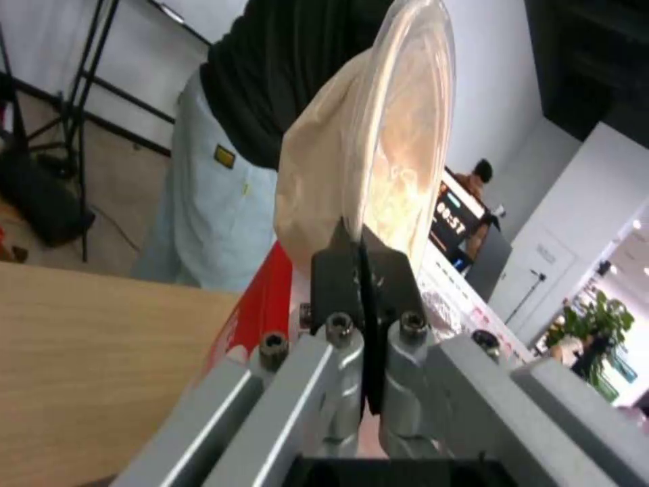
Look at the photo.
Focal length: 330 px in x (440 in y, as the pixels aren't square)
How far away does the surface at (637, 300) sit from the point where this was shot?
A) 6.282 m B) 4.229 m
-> B
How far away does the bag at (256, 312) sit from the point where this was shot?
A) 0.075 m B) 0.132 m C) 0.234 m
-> C
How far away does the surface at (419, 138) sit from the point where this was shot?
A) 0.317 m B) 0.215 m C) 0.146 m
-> B
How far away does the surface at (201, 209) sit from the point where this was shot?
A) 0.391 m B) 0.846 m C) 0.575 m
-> B
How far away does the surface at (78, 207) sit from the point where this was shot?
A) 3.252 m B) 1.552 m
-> B
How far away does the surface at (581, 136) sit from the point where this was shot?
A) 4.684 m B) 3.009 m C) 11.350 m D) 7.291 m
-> A
